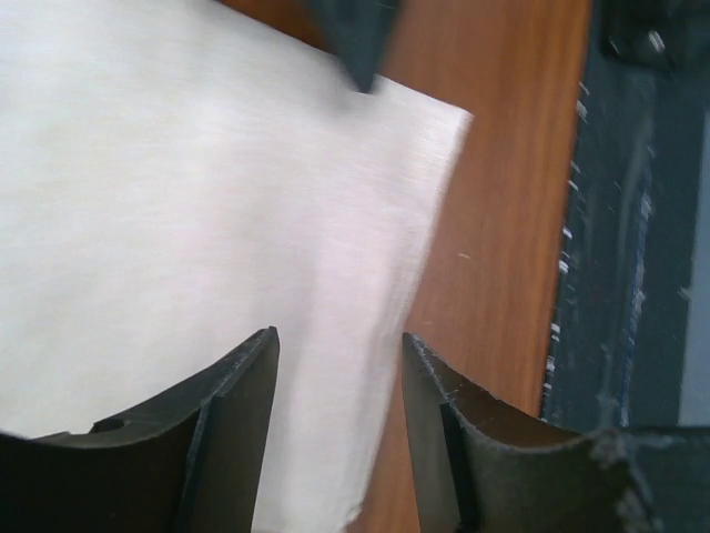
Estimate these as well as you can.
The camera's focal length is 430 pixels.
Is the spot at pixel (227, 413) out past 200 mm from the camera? No
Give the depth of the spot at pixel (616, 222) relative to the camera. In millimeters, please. 302
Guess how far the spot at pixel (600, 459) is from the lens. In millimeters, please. 33
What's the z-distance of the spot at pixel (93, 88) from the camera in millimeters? 217
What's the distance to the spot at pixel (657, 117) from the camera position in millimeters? 318
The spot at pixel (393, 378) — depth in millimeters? 251
